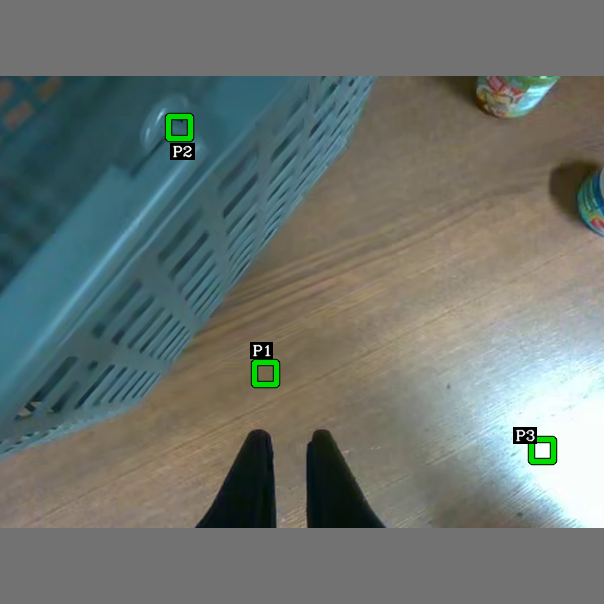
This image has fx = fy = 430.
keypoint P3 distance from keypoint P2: 38.7 cm
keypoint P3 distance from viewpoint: 35.9 cm
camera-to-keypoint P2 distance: 10.3 cm
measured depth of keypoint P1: 36.6 cm
